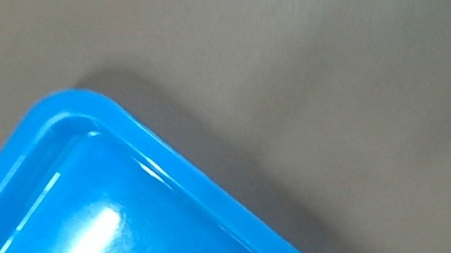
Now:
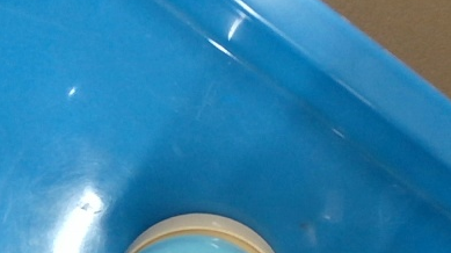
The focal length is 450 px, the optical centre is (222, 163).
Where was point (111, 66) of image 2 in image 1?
[163, 235]
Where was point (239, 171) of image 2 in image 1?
out of view
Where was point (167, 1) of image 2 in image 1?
[197, 205]
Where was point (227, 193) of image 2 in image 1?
out of view
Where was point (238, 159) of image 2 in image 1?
out of view
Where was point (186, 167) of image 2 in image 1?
out of view
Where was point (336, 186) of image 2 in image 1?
out of view
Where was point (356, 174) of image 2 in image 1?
out of view
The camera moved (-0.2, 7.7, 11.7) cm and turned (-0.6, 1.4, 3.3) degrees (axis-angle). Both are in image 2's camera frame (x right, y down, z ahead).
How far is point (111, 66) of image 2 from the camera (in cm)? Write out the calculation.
Same point in image 1: (163, 235)
Lens distortion: small
With the camera's turn undone = (163, 235) rotated by (0.6, -1.4, -3.3) degrees = (156, 234)
Disparity in y = 234 - 66 = 168 px
Pixels from centre = 234 - 163 = 71 px
Depth = (focal length * move down - pixels from centre * move ahead) / disparity = (450 * 7.7 - 71 * 11.7) / 168 = (3465 - 830.7) / 168 = 2634.3 / 168 = 15.7 cm
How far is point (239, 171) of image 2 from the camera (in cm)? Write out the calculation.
Same point in image 1: out of view, so can't triangulate
Depth by eye ≈ 16.0 cm
